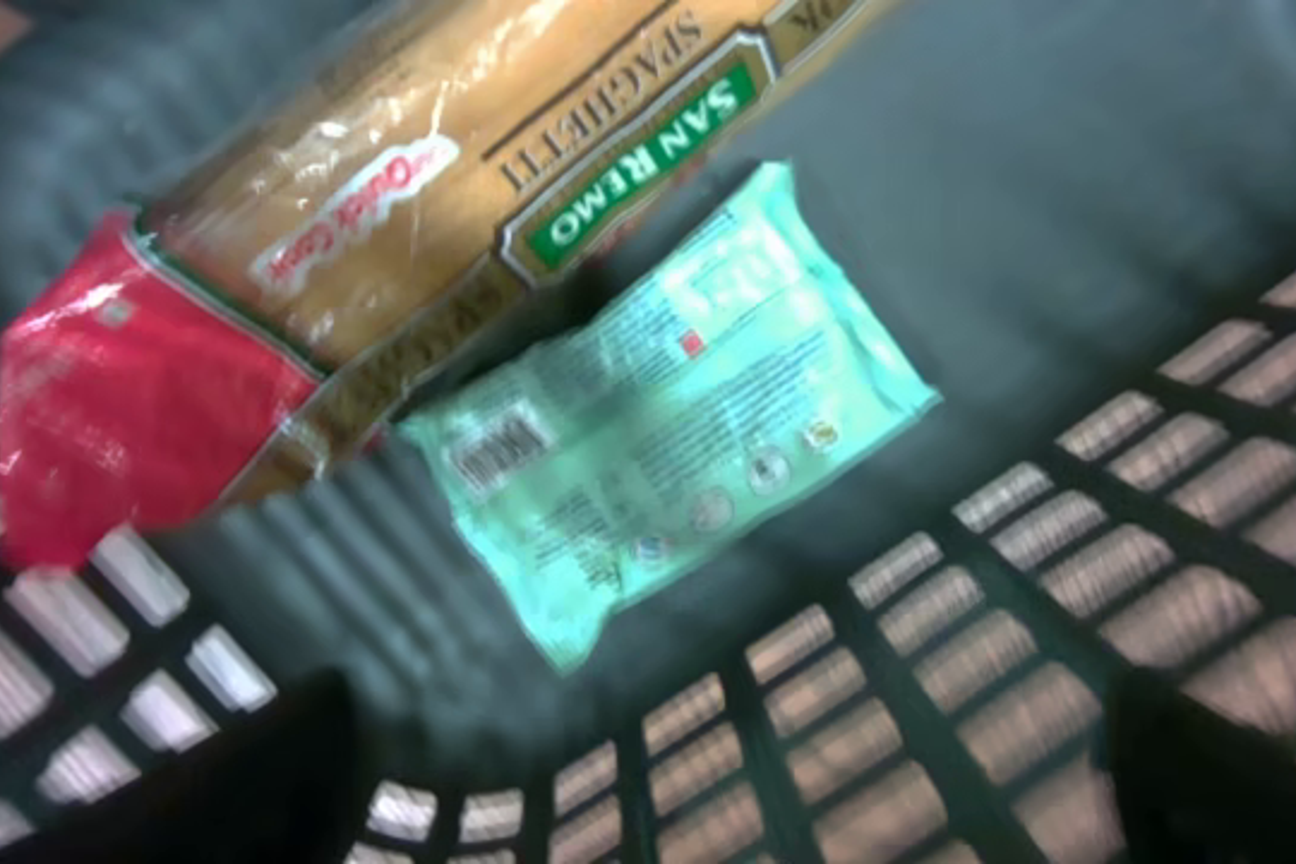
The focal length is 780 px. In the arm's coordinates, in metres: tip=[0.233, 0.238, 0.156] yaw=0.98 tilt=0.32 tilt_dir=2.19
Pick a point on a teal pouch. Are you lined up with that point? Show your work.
Teal pouch: at (673, 421)
Spot straight below the gripper: (666, 486)
Error right in the image ~ 0.002 m
Error up in the image ~ 0.019 m
Image right, in the arm's axes = (cos(yaw), sin(yaw)) = (cos(0.98), sin(0.98)) = (0.557, 0.830)
Image up, in the arm's axes = (-sin(yaw), cos(yaw)) = (-0.830, 0.557)
Move = error right * image right + error up * image up = 0.002 * (0.557, 0.830) + 0.019 * (-0.830, 0.557) = (-0.015, 0.012) m
New position = tip + move = (0.233, 0.238) + (-0.015, 0.012) = (0.218, 0.250) m
Length of the move = sqrt((-0.015)**2 + 0.012**2) = 0.019 m
Lined up (within 0.02 m)? 0.019 < 0.02, so yes
